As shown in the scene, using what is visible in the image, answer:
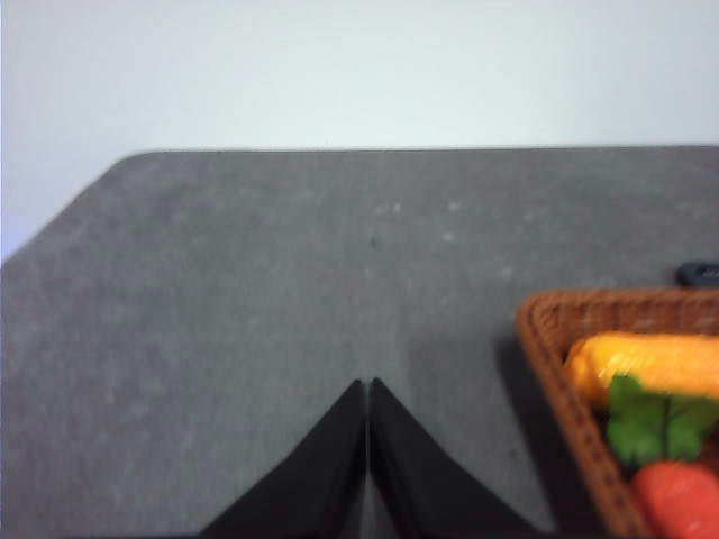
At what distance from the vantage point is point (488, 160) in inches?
28.28

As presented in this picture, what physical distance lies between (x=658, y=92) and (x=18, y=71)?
0.882 m

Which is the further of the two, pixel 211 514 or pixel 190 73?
pixel 190 73

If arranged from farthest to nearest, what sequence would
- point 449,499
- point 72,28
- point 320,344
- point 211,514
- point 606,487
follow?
point 72,28
point 320,344
point 211,514
point 606,487
point 449,499

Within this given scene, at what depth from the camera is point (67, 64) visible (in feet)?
2.224

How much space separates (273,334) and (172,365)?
7.4cm

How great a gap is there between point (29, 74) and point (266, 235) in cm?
44.3

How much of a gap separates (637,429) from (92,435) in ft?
1.003

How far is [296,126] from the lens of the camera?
73.3cm

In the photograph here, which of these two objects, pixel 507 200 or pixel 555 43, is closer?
pixel 507 200

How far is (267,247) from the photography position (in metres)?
0.506

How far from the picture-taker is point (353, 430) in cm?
9.9

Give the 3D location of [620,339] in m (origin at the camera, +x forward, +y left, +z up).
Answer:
(0.290, -0.140, -0.040)

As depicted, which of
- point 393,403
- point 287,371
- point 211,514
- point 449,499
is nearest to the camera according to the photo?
point 449,499

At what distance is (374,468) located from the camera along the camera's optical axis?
10.6 cm

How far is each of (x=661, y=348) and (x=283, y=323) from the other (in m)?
0.259

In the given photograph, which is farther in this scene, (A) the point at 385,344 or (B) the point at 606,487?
(A) the point at 385,344

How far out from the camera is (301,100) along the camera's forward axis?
0.715 m

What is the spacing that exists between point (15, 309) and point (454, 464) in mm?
450

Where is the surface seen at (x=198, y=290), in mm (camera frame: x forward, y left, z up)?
(441, 151, -19)

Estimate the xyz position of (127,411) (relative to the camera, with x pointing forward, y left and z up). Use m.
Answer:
(0.328, 0.157, -0.091)

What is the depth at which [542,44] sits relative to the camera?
68.8cm

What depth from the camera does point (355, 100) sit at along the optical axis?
0.718 meters
